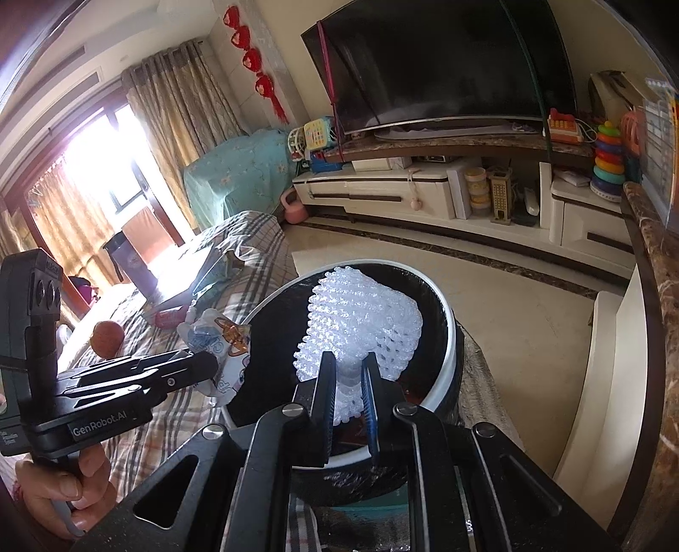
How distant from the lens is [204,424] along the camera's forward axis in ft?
0.667

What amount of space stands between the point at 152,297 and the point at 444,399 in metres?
0.656

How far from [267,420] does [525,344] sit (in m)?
0.763

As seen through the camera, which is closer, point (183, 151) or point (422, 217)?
point (422, 217)

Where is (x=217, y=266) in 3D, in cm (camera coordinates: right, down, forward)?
(-21.3, -4.2, 39.9)

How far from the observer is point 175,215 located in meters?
2.141

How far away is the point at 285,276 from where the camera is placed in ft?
1.450

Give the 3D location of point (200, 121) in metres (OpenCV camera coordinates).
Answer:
(-1.421, -1.680, 1.880)

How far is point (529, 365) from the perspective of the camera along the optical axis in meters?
0.555

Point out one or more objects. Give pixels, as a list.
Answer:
- bin (446, 339)
- white foam fruit net (361, 322)
- orange fruit (108, 337)

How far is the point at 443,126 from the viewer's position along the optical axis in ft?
2.895

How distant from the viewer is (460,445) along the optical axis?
63mm

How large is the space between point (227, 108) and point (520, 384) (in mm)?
3069

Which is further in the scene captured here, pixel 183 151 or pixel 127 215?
pixel 127 215

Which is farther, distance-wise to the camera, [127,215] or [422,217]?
[127,215]

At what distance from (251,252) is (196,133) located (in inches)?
95.48

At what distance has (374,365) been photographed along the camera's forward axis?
0.348ft

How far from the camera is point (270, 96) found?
1522mm
